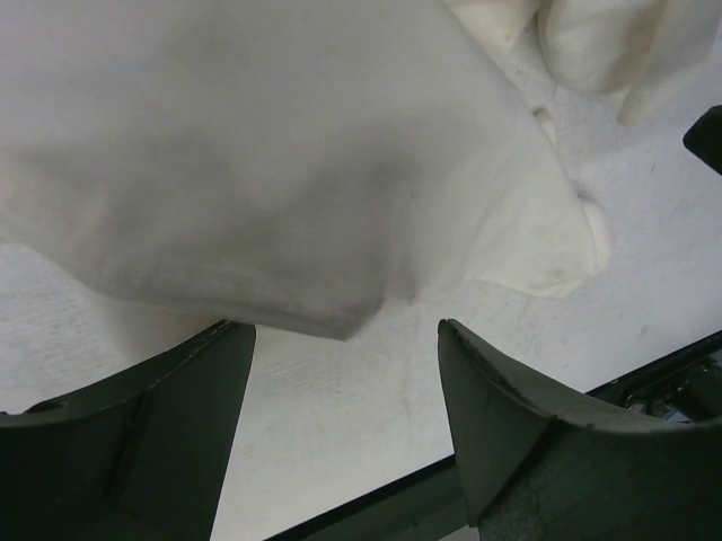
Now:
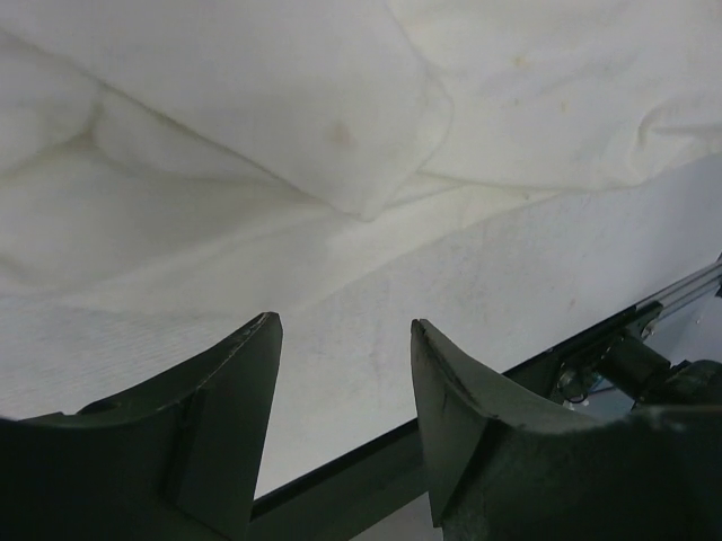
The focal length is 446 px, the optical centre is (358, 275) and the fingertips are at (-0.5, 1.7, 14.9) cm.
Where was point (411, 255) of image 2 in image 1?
[445, 285]
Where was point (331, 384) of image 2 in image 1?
[352, 424]
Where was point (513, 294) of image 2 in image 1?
[572, 324]
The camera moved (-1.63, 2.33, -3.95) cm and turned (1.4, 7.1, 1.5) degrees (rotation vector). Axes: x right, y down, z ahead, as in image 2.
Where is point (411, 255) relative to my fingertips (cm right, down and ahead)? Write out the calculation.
Same point in image 1: (445, 285)
Lens distortion: small
With the camera's turn undone = (445, 285) rotated by (-1.4, -7.1, -1.5) degrees = (389, 294)
Disparity in y = 294 − 255 = 39 px
Pixels from centre = 294 − 275 = 19 px
Depth = (focal length × move down − pixels from centre × move ahead) ÷ disparity = (446 × 2.33 − 19 × (-3.95)) ÷ 39 = (1039.18 − (-75.05)) ÷ 39 = 1114.23 ÷ 39 = 28.6 cm
Right of the camera = (x − centre x) × depth ÷ focal length = (411 − 358) × 28.6 ÷ 446 = 3.4 cm
Down from the camera = (y − centre y) × depth ÷ focal length = (255 − 275) × 28.6 ÷ 446 = -1.3 cm
Offset = (right, down, depth) − fingertips = (3.4, -1.3, 28.6) − (-0.5, 1.7, 14.9) = (3.9, -3.0, 13.7) cm
Between the fingers? no
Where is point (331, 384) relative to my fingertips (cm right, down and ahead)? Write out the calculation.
Same point in image 1: (352, 424)
Lens distortion: small
With the camera's turn undone = (352, 424) rotated by (-1.4, -7.1, -1.5) degrees = (300, 438)
Disparity in y = 438 − 384 = 54 px
Pixels from centre = 438 − 275 = 163 px
Depth = (focal length × move down − pixels from centre × move ahead) ÷ disparity = (446 × 2.33 − 163 × (-3.95)) ÷ 54 = (1039.18 − (-643.85)) ÷ 54 = 1683.03 ÷ 54 = 31.2 cm
Right of the camera = (x − centre x) × depth ÷ focal length = (331 − 358) × 31.2 ÷ 446 = -1.9 cm
Down from the camera = (y − centre y) × depth ÷ focal length = (384 − 275) × 31.2 ÷ 446 = 7.6 cm
Offset = (right, down, depth) − fingertips = (-1.9, 7.6, 31.2) − (-0.5, 1.7, 14.9) = (-1.4, 5.9, 16.3) cm
Between the fingers? no
